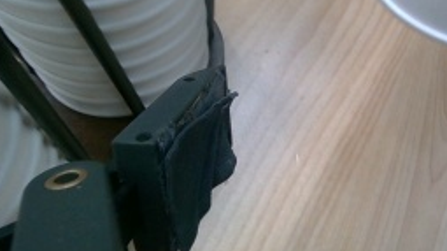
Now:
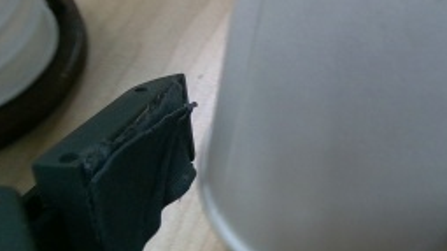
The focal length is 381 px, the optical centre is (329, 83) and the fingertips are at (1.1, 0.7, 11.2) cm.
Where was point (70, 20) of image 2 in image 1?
[215, 43]
